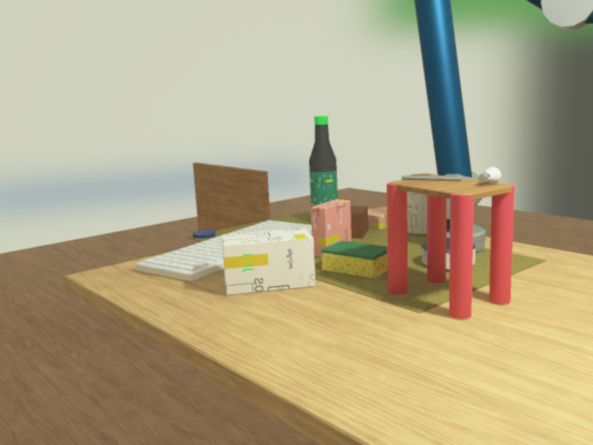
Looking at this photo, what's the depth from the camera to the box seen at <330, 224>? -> 102.4 centimeters
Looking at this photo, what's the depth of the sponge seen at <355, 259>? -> 92.0 centimeters
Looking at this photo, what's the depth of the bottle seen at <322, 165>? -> 125.7 centimeters
